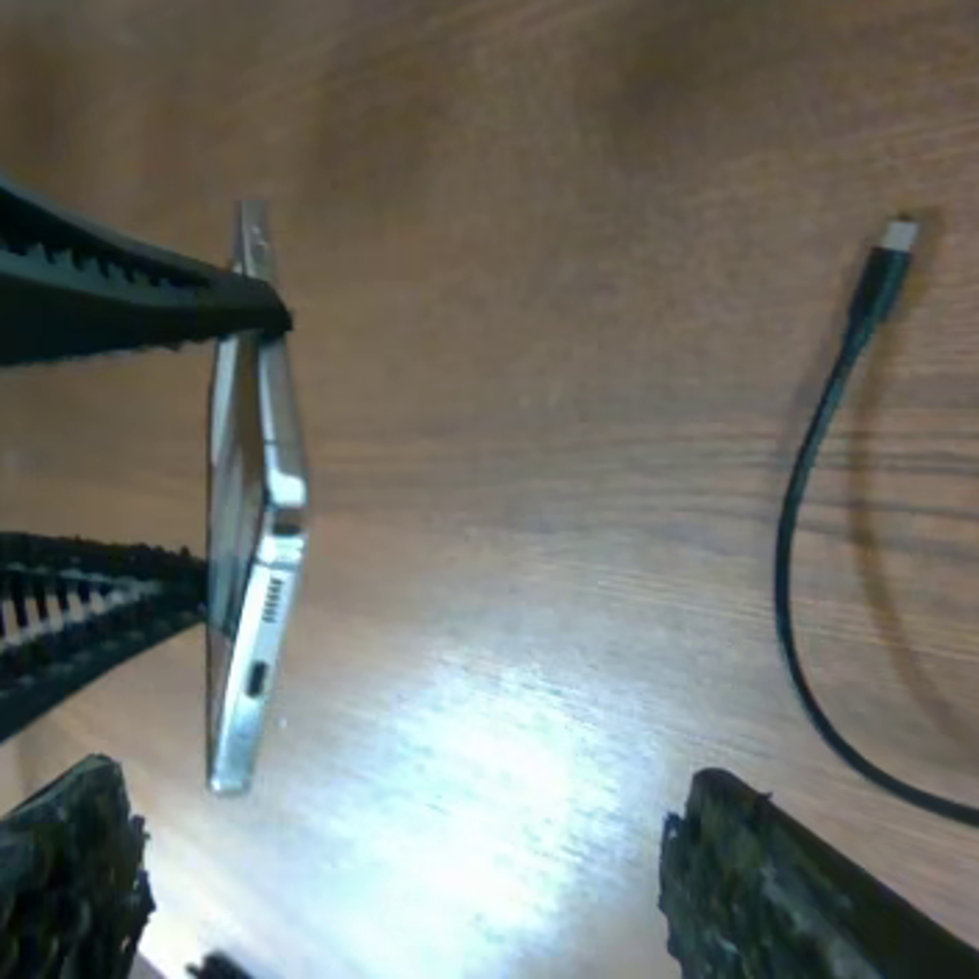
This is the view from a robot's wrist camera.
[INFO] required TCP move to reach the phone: 2.6 centimeters left, 1.0 centimeters up and 6.7 centimeters forward
